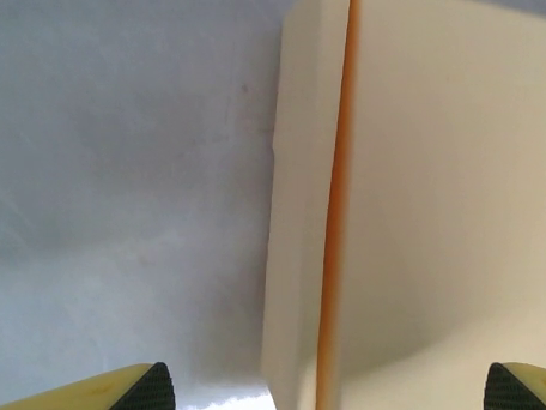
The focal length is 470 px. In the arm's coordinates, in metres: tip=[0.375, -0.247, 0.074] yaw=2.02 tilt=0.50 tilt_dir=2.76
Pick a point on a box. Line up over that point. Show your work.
Box: pixel (510, 186)
Where the gripper would land: (308, 365)
Error right in the picture ~ 0.050 m
Error up in the picture ~ 0.038 m
Picture right, in the arm's axes = (cos(yaw), sin(yaw)) = (cos(2.02), sin(2.02)) = (-0.434, 0.901)
Picture up, in the arm's axes = (-sin(yaw), cos(yaw)) = (-0.901, -0.434)
Move = error right * picture right + error up * picture up = 0.050 * (-0.434, 0.901) + 0.038 * (-0.901, -0.434) = (-0.056, 0.029) m
Target = tip + move = (0.375, -0.247) + (-0.056, 0.029) = (0.319, -0.218) m
Length of the move = sqrt((-0.056)**2 + 0.029**2) = 0.063 m
Lined up before the move (within 0.02 m)? 0.063 >= 0.02, so no
